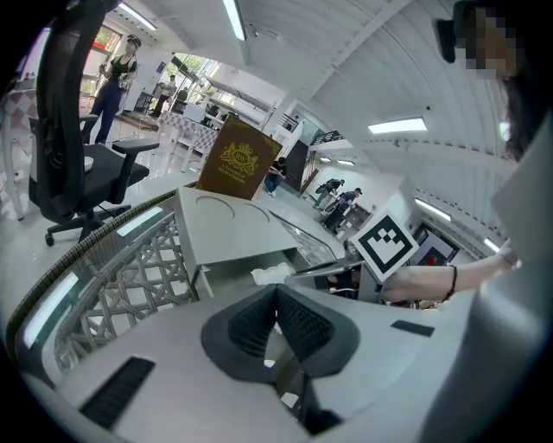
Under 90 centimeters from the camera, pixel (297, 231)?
yes

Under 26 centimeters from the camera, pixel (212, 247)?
yes

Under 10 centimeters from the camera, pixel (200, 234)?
no

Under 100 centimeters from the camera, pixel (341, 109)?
no

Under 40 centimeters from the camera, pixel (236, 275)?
yes

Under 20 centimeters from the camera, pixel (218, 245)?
yes

